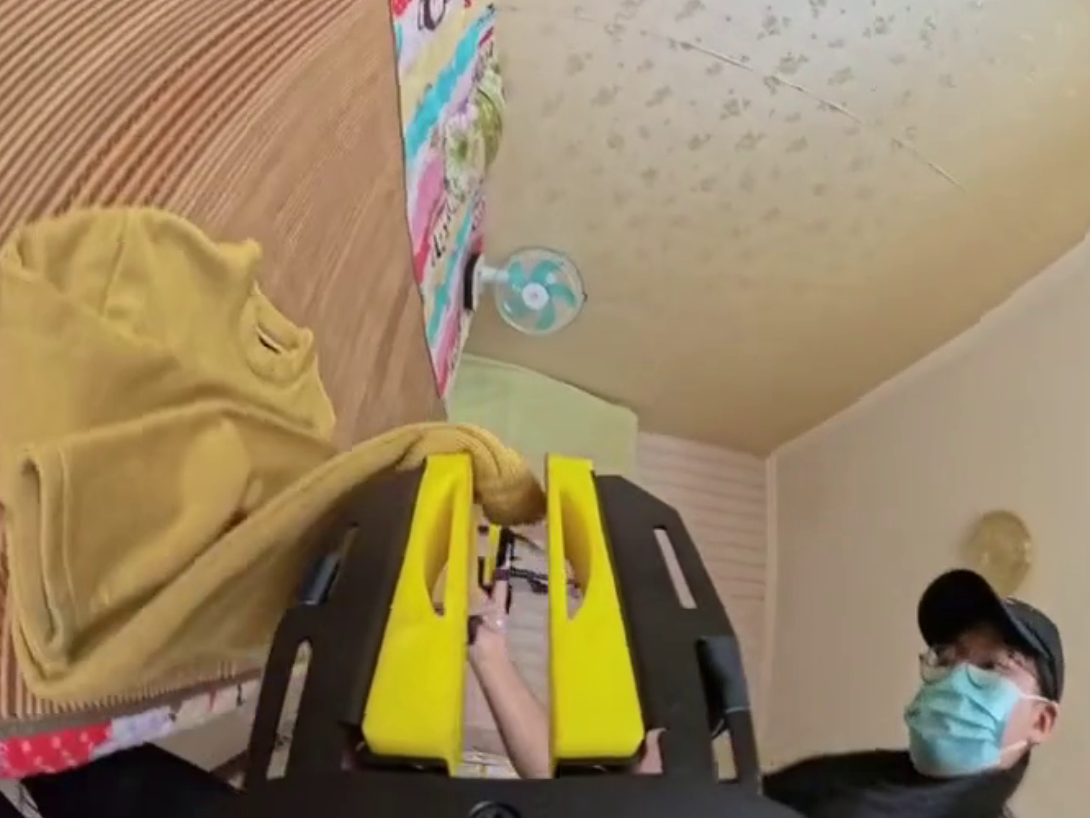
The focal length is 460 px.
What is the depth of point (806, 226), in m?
1.602
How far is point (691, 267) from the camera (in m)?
1.951
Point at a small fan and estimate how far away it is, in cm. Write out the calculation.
Pixel: (534, 290)
Edges: (518, 251), (532, 334)
Span in the image = sqrt((532 - 518)^2 + (334 - 251)^2) = 84 px
Actual span ≈ 35.7 cm
Depth = focal length * actual span / span in the image = 460 * 35.7 / 84 = 195.5 cm
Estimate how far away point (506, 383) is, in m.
2.795
